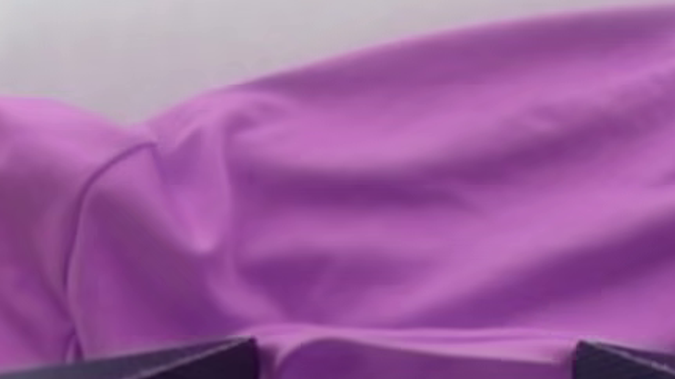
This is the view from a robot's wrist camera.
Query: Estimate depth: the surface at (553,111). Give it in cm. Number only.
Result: 19.1
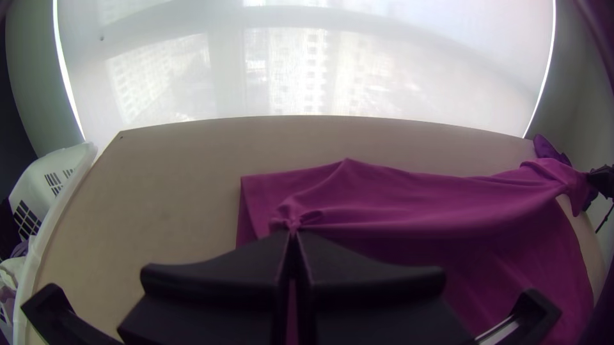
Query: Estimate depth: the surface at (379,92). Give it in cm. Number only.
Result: 51.5
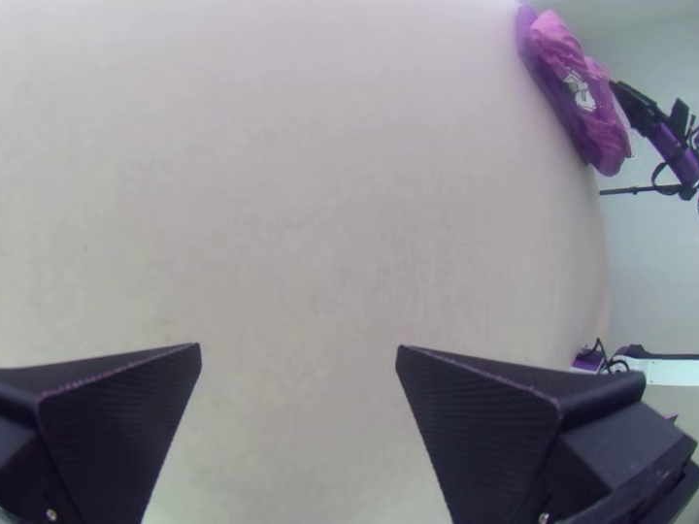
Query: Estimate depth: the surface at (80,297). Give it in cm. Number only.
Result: 14.2
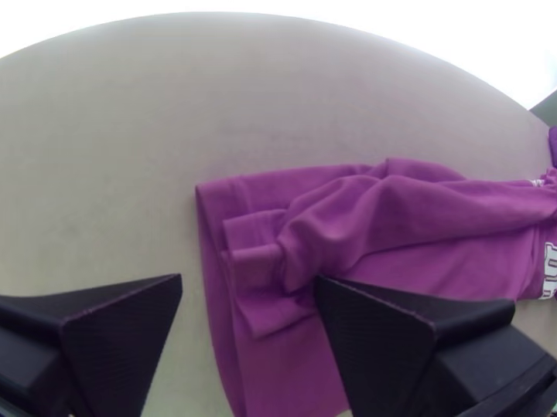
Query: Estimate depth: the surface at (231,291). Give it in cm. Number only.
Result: 11.1
